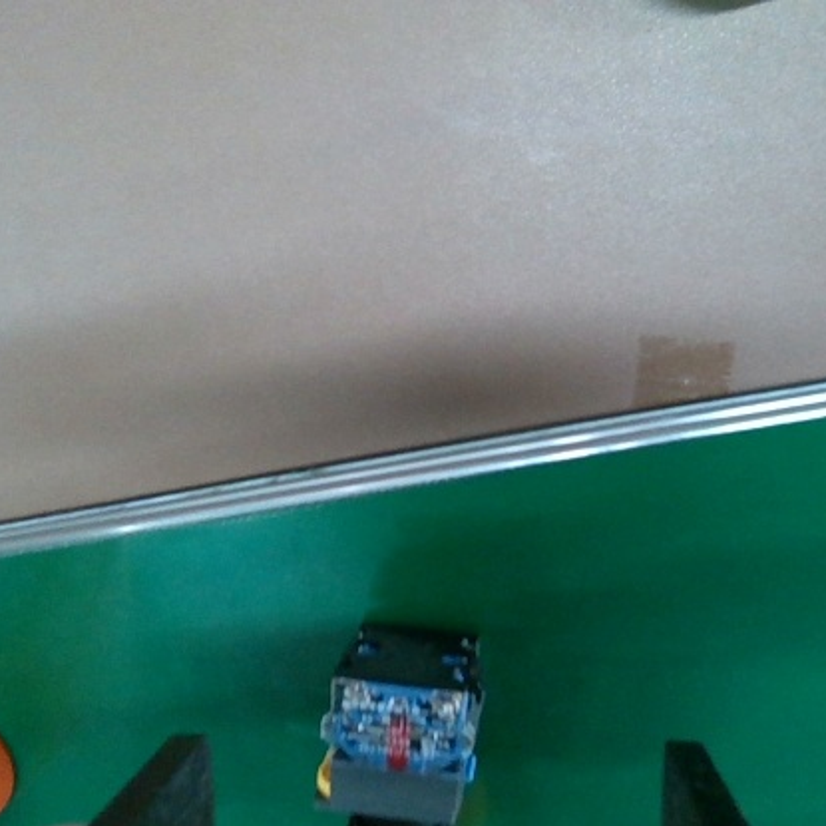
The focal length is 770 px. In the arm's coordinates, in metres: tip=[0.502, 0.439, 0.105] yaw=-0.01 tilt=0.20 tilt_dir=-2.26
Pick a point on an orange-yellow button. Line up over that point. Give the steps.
Orange-yellow button: at (405, 733)
Spot straight below the gripper: (457, 714)
Gap right in the image ≈ -0.012 m
Gap up in the image ≈ -0.005 m
Image right, in the arm's axes = (cos(yaw), sin(yaw)) = (cos(-0.01), sin(-0.01)) = (1.000, -0.010)
Image up, in the arm's axes = (-sin(yaw), cos(yaw)) = (0.010, 1.000)
Move = gap right × image right + gap up × image up = -0.012 × (1.000, -0.010) + (-0.005) × (0.010, 1.000) = (-0.012, -0.005) m
Target = tip + move = (0.502, 0.439) + (-0.012, -0.005) = (0.490, 0.434) m
Length of the move = √((-0.012)² + (-0.005)²) = 0.013 m
Already lined up (within 0.02 m)? 0.013 < 0.02, so yes
